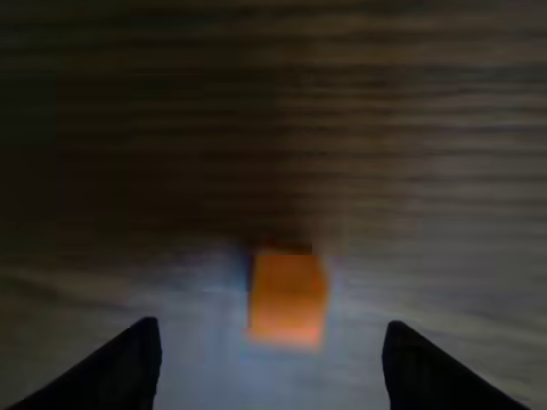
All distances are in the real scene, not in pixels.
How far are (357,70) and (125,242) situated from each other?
12.9 centimetres

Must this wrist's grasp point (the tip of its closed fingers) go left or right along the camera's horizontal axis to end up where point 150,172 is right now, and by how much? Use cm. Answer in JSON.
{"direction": "left", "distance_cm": 5.3}

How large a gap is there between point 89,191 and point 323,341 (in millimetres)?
129

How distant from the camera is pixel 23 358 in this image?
169 millimetres

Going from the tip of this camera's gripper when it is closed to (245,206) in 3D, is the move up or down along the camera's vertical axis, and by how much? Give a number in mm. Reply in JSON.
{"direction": "up", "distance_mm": 35}

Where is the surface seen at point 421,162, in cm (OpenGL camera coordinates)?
(6.9, 2.0, -17.2)

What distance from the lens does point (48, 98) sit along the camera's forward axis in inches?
6.07

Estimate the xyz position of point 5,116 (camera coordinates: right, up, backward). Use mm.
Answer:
(-114, 38, -154)

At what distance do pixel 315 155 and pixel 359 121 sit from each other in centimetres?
2.5

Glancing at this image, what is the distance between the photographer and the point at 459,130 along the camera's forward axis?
172 mm

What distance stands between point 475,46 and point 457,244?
91mm

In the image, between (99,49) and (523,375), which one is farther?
(523,375)

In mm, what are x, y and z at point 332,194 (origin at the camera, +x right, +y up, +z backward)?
(27, 5, -170)

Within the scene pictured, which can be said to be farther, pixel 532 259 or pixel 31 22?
pixel 532 259

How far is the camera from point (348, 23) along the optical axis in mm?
160

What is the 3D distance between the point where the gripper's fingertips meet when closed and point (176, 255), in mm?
85

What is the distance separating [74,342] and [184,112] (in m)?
0.119

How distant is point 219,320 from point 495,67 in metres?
0.172

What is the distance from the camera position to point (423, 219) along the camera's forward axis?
0.176m

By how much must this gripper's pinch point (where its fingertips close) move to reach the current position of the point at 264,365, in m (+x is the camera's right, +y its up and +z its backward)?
(-0.003, -0.042, -0.082)

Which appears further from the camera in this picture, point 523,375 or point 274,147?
point 523,375

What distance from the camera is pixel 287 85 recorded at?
161 millimetres

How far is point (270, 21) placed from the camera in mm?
157

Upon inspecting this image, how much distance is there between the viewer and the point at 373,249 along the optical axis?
17.5 cm

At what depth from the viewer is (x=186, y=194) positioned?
164 millimetres
